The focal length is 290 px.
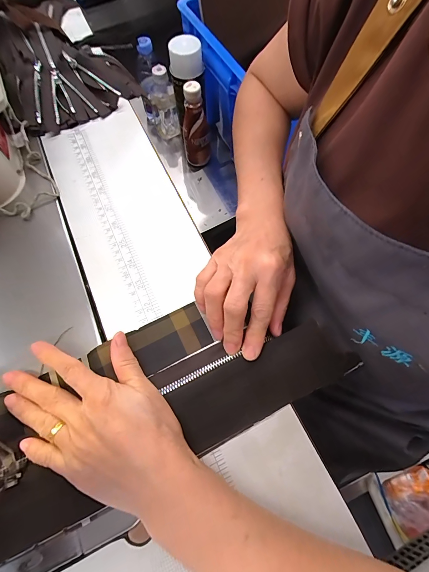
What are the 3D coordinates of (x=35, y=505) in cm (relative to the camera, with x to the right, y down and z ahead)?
(-12.8, 15.8, 20.4)

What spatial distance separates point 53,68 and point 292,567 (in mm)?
540

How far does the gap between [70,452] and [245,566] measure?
0.433ft

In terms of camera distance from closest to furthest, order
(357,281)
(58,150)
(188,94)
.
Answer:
(357,281) → (58,150) → (188,94)

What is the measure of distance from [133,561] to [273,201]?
0.31m

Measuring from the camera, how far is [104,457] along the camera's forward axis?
7.47 inches

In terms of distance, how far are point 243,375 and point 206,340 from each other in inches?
1.71

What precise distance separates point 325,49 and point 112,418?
0.32m

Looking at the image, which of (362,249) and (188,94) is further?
(188,94)

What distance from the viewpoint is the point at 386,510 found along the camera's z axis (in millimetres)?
668

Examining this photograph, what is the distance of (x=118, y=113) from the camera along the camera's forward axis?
0.38 metres

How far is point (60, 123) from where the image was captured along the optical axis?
0.36m

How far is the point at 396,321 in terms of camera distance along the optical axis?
17.0cm

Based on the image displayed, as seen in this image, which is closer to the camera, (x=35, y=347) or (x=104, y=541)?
(x=104, y=541)

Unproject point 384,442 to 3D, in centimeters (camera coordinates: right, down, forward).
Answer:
(20.1, 18.4, 32.9)

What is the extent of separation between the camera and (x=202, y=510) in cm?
16.1

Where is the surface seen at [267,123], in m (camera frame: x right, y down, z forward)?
(0.059, -0.179, 0.316)

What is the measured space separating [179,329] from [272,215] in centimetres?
13.8

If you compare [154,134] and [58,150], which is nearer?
[58,150]

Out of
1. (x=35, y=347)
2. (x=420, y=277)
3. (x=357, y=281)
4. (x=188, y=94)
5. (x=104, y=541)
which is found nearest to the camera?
(x=420, y=277)

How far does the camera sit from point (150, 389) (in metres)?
0.22

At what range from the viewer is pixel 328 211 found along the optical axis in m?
0.17

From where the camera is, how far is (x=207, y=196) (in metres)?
0.64
